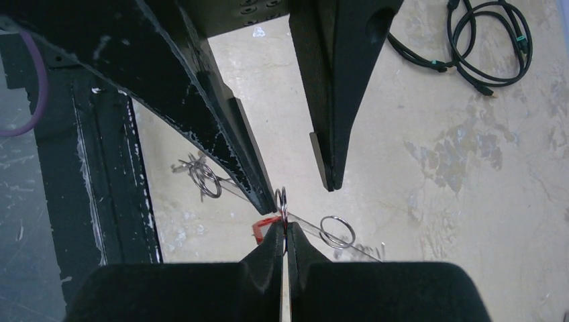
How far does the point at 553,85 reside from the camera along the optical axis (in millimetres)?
492

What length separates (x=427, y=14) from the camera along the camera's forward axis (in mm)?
453

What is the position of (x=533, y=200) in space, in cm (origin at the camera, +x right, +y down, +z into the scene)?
(39.9, 5.9, 47.2)

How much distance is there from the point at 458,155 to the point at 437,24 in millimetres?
209

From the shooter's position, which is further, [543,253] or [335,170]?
[543,253]

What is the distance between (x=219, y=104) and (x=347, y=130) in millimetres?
45

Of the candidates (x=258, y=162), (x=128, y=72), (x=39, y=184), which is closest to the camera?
(x=128, y=72)

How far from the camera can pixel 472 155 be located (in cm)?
45.5

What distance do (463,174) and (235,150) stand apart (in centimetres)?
45.7

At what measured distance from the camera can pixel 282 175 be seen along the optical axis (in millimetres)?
401

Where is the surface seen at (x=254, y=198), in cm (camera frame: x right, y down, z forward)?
(-1.4, 1.4, 11.9)

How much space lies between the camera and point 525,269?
46.2cm

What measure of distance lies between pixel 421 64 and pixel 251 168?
1.379ft

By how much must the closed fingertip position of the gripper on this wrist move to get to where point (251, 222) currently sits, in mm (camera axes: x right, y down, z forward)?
(-49, 51, 244)

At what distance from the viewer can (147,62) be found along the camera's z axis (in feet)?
0.204

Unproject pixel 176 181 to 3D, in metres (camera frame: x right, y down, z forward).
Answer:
(-0.147, 0.022, 0.378)

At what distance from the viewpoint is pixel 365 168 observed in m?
0.422

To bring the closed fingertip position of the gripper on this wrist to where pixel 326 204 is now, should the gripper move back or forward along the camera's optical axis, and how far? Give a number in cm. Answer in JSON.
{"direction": "forward", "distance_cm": 26.2}

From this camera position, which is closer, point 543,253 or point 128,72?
point 128,72

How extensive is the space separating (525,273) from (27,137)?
28.76 inches

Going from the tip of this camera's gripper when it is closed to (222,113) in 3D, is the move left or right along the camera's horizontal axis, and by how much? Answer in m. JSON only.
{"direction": "left", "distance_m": 0.018}

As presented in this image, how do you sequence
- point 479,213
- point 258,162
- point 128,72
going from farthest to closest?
point 479,213 > point 258,162 > point 128,72

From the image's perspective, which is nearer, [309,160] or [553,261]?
[309,160]

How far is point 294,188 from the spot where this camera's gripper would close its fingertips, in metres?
0.255

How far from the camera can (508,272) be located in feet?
1.498

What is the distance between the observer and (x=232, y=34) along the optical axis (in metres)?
0.400

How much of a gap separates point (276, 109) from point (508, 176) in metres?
0.389
